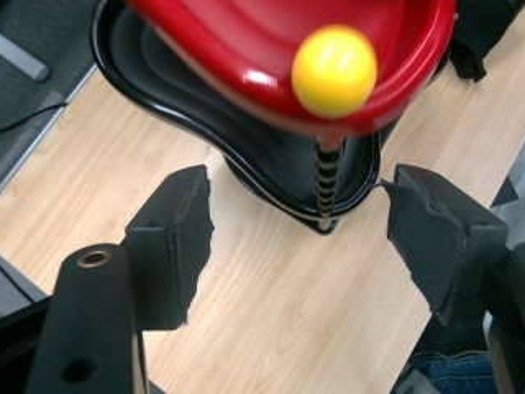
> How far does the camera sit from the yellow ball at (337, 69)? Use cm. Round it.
12 cm
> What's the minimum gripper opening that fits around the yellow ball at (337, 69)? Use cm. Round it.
3 cm
